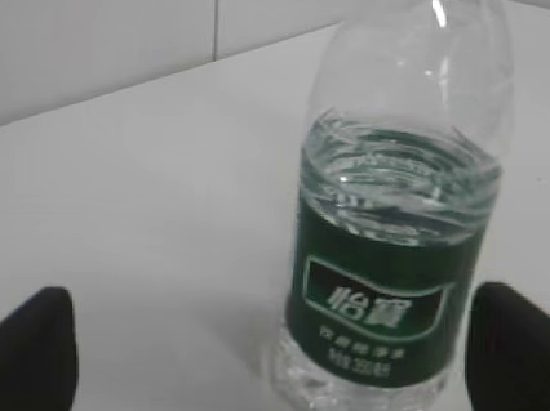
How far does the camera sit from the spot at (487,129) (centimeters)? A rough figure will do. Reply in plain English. Looking through the camera, the spot at (487,129) is about 44 centimeters away.
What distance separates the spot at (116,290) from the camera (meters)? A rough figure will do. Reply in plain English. The spot at (116,290) is at a depth of 0.27 meters.
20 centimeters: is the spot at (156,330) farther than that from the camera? Yes.
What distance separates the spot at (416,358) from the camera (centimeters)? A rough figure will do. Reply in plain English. From the viewpoint of this photo, the spot at (416,358) is 20 centimeters away.
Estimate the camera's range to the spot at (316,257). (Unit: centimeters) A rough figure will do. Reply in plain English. The estimated depth of the spot at (316,257) from the camera is 19 centimeters.
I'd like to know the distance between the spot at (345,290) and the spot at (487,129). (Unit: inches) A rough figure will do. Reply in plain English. Measured in 3D, the distance from the spot at (345,290) to the spot at (487,129) is 11 inches.
